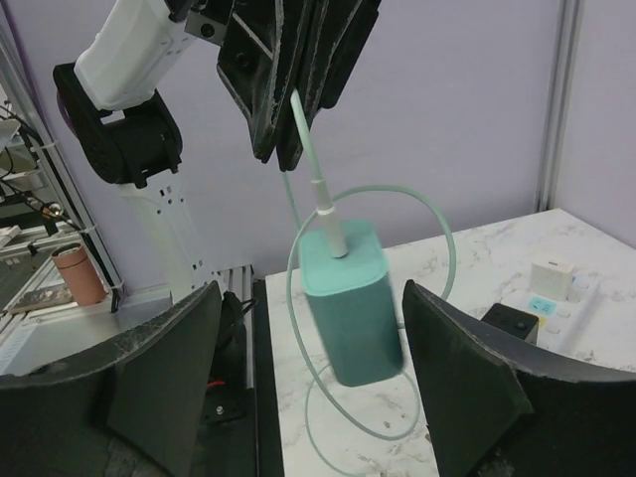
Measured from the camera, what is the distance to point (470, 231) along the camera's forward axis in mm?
881

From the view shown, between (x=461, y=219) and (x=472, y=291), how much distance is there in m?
0.290

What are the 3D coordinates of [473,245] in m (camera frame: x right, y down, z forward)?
(0.336, 0.014, 0.827)

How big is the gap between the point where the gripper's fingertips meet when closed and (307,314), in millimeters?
582

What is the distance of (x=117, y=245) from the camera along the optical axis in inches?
32.60

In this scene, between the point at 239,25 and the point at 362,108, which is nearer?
the point at 239,25

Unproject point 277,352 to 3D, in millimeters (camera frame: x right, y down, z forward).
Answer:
(-64, 189, 650)

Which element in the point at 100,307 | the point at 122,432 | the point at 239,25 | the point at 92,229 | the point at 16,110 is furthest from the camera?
the point at 100,307

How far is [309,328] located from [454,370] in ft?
1.987

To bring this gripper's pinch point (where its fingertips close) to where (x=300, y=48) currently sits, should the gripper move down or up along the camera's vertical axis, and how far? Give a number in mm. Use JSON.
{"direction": "up", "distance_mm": 84}

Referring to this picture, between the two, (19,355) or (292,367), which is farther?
(19,355)

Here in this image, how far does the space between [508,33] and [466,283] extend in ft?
1.636

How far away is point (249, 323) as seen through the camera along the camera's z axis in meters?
0.728

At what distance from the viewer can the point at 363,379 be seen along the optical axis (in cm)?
14.2

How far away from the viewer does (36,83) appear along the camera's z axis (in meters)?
0.671

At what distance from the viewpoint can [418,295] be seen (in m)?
0.130

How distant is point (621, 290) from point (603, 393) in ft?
2.511

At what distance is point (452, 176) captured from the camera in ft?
2.902

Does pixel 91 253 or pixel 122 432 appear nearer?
pixel 122 432

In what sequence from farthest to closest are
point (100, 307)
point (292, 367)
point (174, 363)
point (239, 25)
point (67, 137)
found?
point (100, 307) > point (67, 137) > point (292, 367) > point (239, 25) > point (174, 363)

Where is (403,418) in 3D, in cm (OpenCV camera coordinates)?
(11.5, 23.5, 50.5)

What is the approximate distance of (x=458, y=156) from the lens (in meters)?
0.863

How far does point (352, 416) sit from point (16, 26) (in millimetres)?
804

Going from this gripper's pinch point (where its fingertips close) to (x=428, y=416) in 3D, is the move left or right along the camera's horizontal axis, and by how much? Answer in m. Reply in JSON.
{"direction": "right", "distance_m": 0.036}

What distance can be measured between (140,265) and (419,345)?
849mm

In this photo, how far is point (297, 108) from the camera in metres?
0.123

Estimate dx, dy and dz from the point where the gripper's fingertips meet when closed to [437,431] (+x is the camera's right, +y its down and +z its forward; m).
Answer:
(0.036, 0.033, -0.041)
